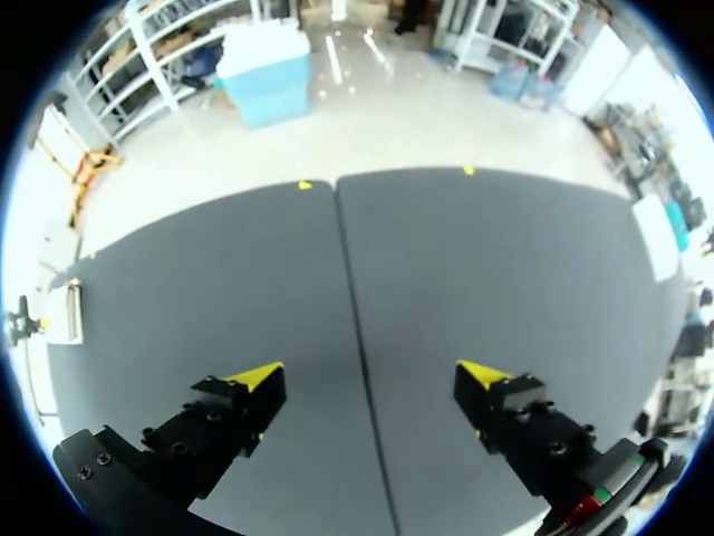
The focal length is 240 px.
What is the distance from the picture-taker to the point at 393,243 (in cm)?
30.3

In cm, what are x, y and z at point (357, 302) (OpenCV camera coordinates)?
(-1.3, 2.9, 28.1)

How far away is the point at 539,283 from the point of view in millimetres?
304

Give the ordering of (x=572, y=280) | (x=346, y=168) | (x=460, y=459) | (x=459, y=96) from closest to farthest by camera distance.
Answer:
(x=460, y=459), (x=572, y=280), (x=346, y=168), (x=459, y=96)

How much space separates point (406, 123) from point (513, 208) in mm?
1506

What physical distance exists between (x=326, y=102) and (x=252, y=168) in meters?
0.83

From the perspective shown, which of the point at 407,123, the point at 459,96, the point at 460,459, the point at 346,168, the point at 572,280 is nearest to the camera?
the point at 460,459

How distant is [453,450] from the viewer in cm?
23.4

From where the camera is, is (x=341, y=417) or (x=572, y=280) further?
(x=572, y=280)

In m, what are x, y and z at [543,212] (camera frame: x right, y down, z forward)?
(0.330, -0.122, 0.344)

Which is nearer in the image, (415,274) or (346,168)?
(415,274)

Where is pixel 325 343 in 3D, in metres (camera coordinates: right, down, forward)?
(-0.050, 0.076, 0.265)

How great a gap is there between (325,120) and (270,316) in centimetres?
164.2

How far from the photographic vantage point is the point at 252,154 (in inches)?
50.28

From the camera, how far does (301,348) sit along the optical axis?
26.1cm

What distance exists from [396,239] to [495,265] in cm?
15.0

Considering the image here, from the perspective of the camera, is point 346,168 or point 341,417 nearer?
point 341,417

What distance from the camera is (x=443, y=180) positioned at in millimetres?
339

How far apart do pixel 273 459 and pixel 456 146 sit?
1.84 m

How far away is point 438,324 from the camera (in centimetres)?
27.9

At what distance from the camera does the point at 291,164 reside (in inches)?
49.95

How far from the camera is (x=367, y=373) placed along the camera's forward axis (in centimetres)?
25.9

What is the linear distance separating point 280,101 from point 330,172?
65.3cm
